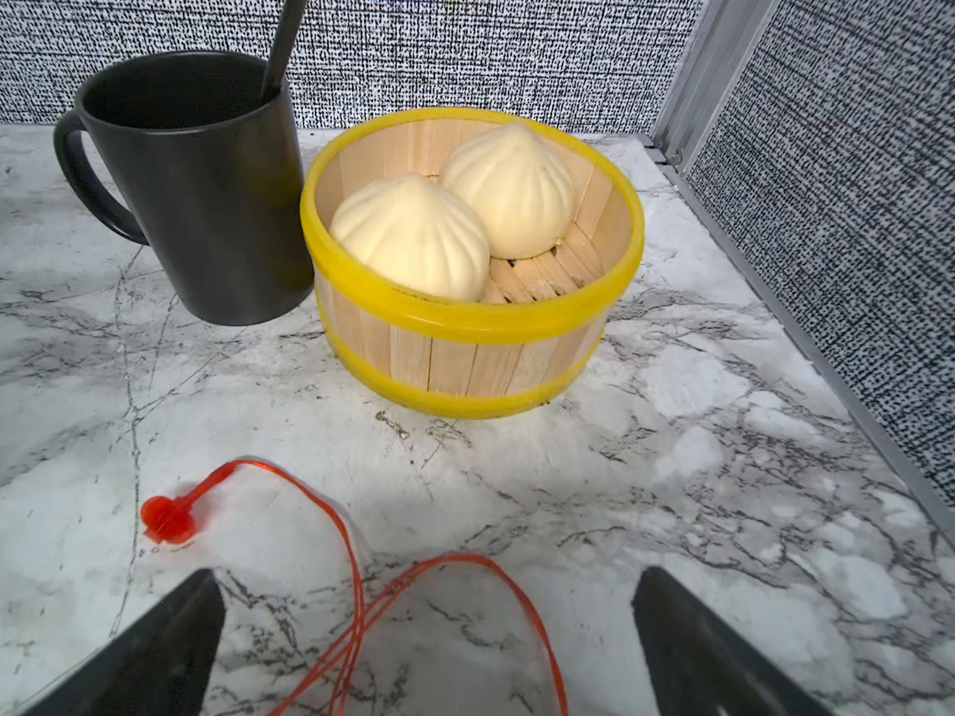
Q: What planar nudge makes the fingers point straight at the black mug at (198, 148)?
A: 8.9 cm to the left; 8.5 cm up.
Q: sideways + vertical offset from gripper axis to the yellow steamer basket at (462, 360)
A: 1.2 cm to the right; 1.3 cm up.
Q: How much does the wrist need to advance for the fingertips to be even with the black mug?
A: 11.1 cm.
